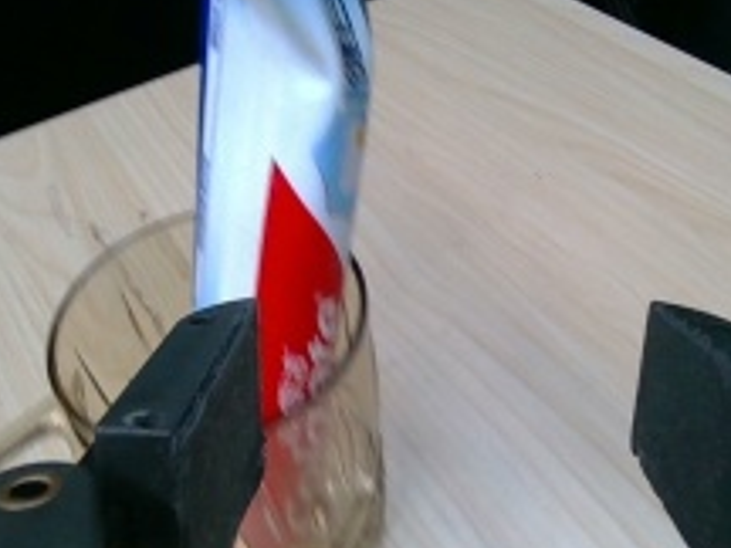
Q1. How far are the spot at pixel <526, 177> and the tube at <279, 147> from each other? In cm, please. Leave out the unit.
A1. 22.5

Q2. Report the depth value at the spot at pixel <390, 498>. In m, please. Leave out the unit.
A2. 0.247

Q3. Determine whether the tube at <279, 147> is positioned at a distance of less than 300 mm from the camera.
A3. Yes.

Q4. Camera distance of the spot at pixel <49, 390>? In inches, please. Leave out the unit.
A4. 11.6

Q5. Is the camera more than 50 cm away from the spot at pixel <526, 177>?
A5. No.

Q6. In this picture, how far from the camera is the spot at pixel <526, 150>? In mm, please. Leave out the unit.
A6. 373

